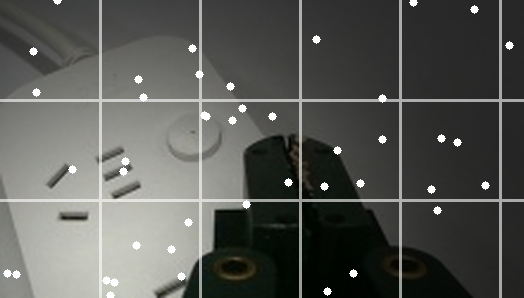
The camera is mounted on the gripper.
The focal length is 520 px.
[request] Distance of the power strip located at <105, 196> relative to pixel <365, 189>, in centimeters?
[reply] 8.0 centimeters
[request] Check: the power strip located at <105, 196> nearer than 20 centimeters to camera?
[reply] Yes
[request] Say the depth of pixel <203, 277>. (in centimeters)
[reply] 6.8 centimeters
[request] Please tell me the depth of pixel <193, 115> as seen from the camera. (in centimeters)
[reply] 14.3 centimeters
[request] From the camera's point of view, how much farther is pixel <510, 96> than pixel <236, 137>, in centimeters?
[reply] 4.6 centimeters
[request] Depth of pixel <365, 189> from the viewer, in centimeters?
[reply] 16.6 centimeters
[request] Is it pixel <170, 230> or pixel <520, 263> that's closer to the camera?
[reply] Pixel <170, 230>
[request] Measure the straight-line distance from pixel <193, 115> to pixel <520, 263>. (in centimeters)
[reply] 10.1 centimeters
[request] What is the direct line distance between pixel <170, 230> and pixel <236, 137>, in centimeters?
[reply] 3.1 centimeters
